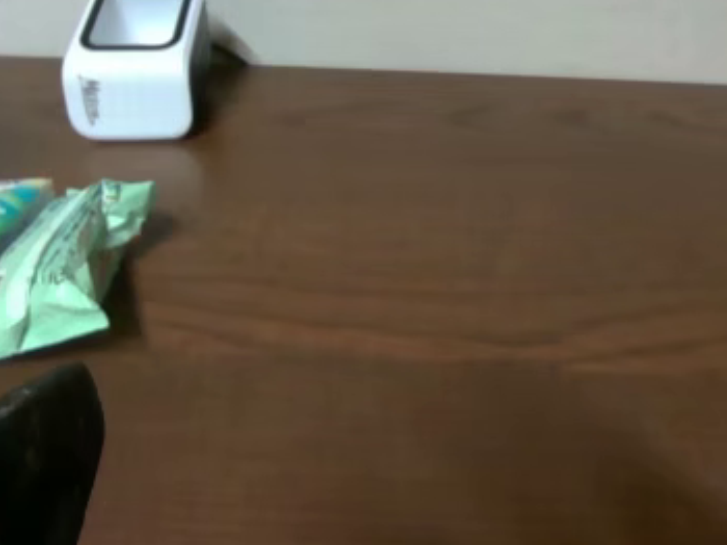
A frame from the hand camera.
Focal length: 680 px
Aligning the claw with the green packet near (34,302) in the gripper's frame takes 7.0 inches left and 4.1 inches down.
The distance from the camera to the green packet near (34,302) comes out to 11.7 inches.
